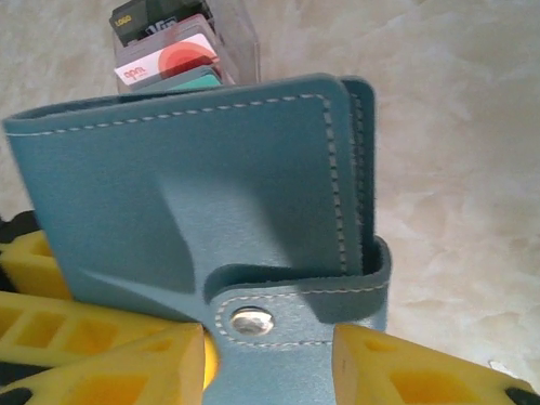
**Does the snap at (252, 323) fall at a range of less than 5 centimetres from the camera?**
No.

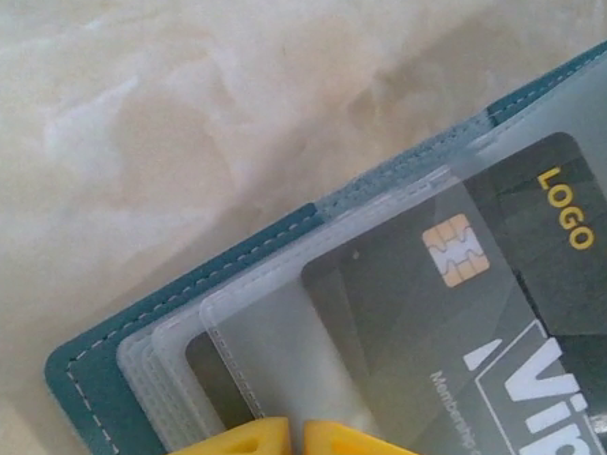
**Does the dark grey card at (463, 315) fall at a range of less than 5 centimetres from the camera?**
No.

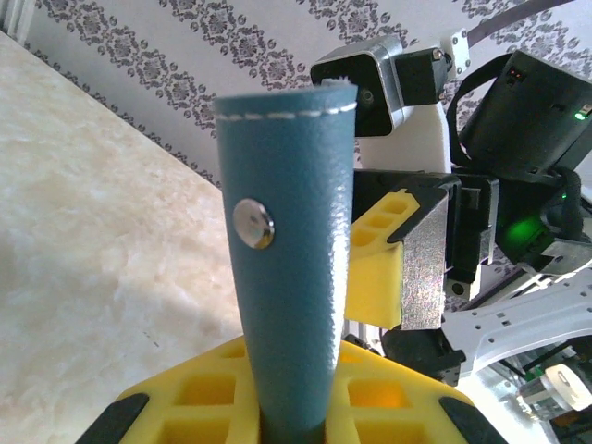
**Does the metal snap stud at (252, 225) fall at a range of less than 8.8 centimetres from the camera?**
Yes.

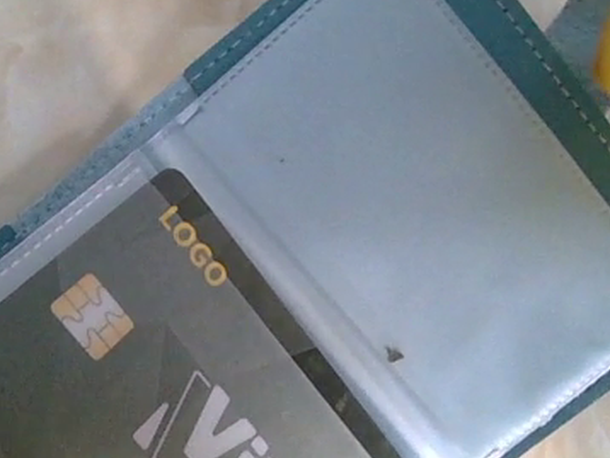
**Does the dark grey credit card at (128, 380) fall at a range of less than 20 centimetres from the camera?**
Yes.

